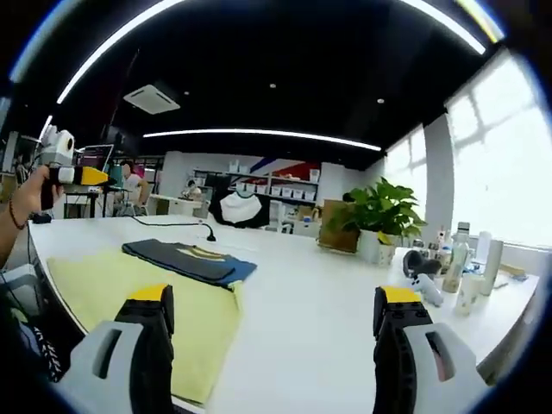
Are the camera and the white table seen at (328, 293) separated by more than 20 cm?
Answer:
yep
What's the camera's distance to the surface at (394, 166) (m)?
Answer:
Roughly 3.268 m from the viewpoint.
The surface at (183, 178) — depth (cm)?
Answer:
Estimated at 577.2 cm.
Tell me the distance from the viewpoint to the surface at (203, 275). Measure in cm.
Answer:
Somewhere near 33.3 cm.
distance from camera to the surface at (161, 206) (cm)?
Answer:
368.5 cm.
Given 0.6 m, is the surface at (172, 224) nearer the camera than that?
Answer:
nope
